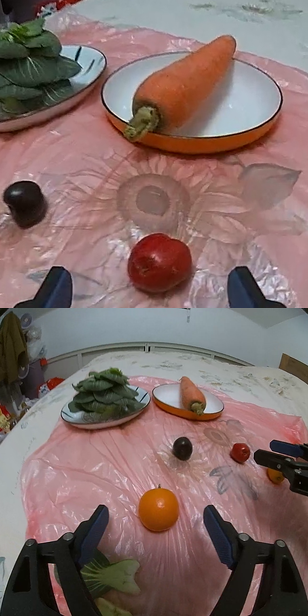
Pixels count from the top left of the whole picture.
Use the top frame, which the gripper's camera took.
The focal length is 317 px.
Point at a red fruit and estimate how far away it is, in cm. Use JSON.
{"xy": [159, 264], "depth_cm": 15.7}
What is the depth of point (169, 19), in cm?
48.4
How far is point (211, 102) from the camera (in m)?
0.28
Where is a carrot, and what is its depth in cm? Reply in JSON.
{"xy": [185, 81], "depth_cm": 24.8}
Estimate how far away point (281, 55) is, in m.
0.37
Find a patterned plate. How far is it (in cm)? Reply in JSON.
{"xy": [87, 63], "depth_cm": 34.7}
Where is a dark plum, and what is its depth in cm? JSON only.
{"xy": [26, 203], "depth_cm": 19.3}
